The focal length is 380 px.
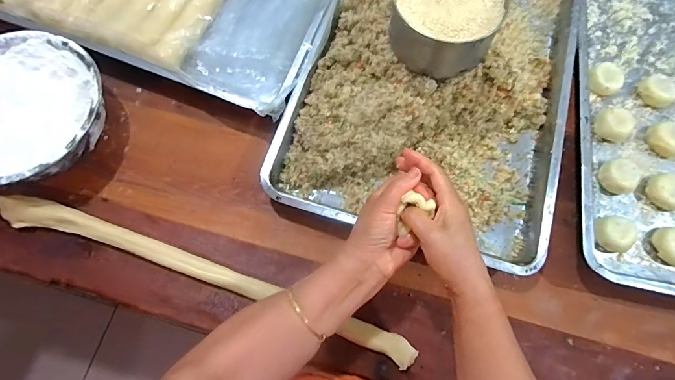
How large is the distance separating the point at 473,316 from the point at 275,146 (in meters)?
0.332

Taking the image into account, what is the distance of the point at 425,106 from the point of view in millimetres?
514

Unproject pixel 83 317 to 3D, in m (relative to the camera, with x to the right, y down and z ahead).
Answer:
(-0.726, 0.362, 1.132)

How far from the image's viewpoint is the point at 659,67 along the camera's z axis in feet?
2.062

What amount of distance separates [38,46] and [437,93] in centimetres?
57.4

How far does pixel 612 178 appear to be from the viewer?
543mm

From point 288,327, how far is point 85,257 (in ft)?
1.110

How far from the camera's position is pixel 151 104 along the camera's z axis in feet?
1.992

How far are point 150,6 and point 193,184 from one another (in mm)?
303

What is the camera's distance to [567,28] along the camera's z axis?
602 mm

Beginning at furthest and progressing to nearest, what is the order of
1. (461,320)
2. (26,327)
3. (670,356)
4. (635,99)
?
1. (26,327)
2. (635,99)
3. (670,356)
4. (461,320)

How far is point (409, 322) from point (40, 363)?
113.1 cm

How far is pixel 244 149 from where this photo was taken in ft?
1.939

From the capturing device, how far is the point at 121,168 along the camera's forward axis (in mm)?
580

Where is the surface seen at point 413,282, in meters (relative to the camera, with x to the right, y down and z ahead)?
(0.103, 0.125, 0.519)

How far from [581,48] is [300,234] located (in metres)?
0.527

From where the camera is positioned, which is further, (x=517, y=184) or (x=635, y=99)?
(x=635, y=99)

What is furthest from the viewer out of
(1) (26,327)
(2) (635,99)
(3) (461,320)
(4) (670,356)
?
(1) (26,327)

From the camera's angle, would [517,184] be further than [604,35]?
No

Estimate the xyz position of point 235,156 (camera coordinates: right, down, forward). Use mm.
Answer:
(-155, -52, 586)

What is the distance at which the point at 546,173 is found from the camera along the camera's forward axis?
1.725 feet

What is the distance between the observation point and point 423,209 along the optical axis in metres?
0.394
